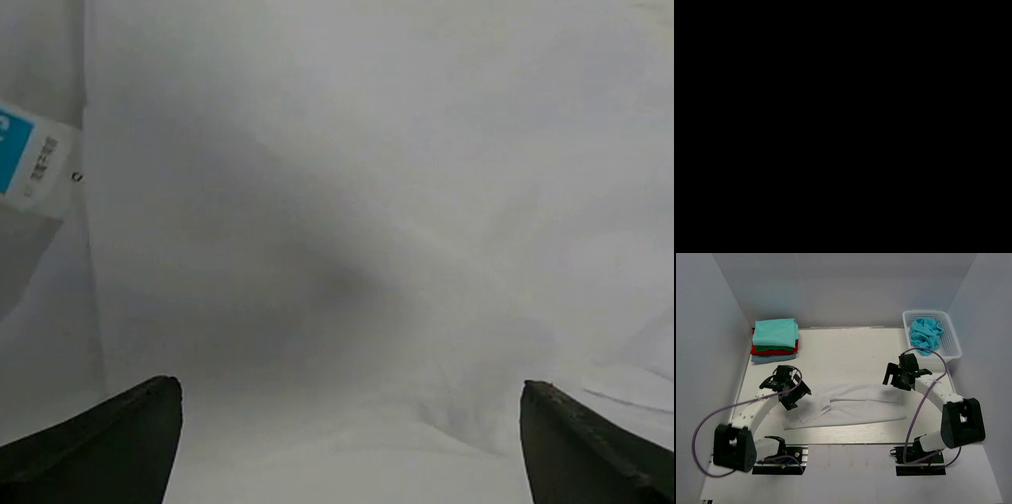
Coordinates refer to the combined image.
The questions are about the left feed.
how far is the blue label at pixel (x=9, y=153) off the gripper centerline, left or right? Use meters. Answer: Left 0.083 meters
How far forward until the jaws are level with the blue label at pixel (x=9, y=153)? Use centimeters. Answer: 4.4 centimeters
